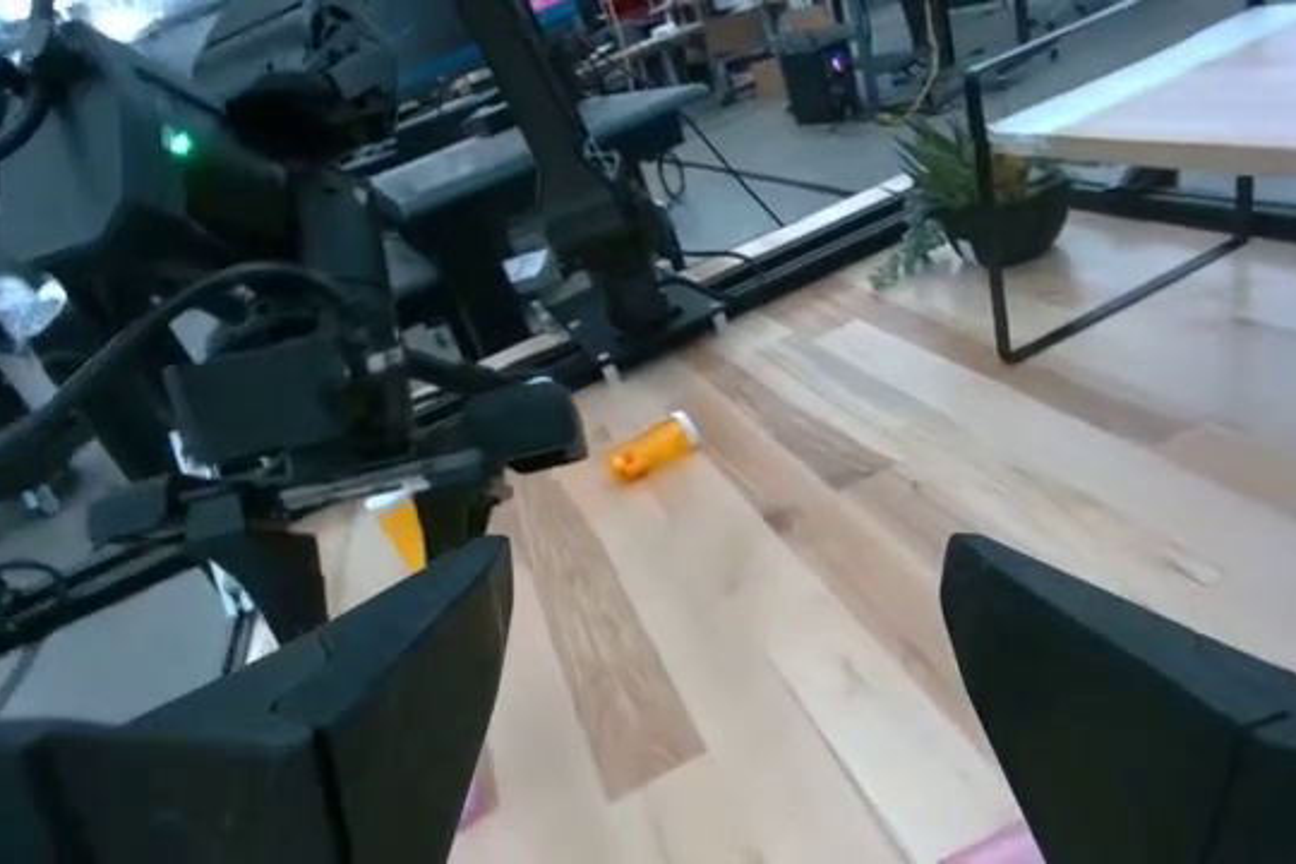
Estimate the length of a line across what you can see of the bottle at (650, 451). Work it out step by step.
True span ~ 6.2 cm
Endpoints: (616, 474), (693, 425)
Span in the image = sqrt((693 - 616)**2 + (474 - 425)**2) = 91 px
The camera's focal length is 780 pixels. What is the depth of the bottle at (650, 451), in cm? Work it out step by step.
Distance from the camera = focal length * true span / span in the image = 780 * 6.2 / 91 = 53.1 cm
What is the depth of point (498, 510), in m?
0.557
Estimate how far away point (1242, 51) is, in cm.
39.6
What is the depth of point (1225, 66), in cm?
38.7
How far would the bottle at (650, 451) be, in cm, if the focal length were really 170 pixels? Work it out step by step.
Distance from the camera = focal length * true span / span in the image = 170 * 6.2 / 91 = 11.6 cm
